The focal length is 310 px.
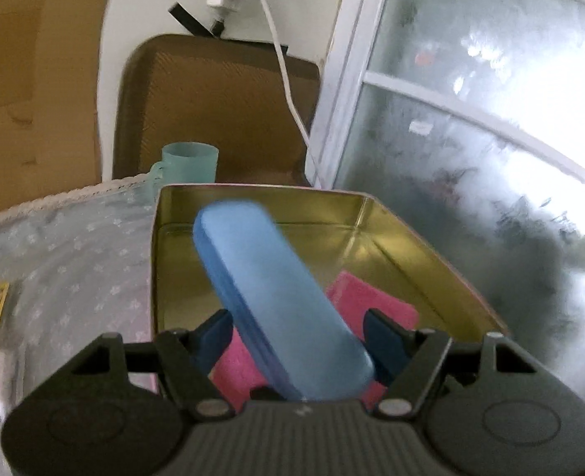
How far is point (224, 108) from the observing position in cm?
41.0

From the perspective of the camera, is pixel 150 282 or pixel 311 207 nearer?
pixel 150 282

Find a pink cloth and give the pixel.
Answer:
(361, 302)

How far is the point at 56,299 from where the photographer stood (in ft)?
0.783

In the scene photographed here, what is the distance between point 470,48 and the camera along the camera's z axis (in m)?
0.344

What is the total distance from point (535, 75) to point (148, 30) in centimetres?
52.3

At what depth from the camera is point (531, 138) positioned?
12.44 inches

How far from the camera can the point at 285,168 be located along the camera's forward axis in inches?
22.45

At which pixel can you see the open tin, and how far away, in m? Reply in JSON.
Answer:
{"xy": [419, 248], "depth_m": 0.359}

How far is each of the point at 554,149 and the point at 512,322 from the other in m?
0.277

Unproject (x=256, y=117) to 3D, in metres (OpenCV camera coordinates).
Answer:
(-0.057, -0.189, 0.460)

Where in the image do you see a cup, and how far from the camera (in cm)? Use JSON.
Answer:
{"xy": [190, 161], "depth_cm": 37.7}

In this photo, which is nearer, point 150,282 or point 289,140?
point 150,282

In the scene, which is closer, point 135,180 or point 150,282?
point 150,282

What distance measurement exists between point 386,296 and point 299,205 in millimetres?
206

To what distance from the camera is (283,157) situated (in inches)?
21.65

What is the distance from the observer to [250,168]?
1.671ft

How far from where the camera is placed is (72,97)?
27.4 centimetres

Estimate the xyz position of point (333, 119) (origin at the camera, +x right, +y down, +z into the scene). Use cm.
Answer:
(7.7, -22.4, 54.8)

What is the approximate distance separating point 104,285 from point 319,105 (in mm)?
482

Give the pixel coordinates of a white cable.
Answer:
(283, 66)
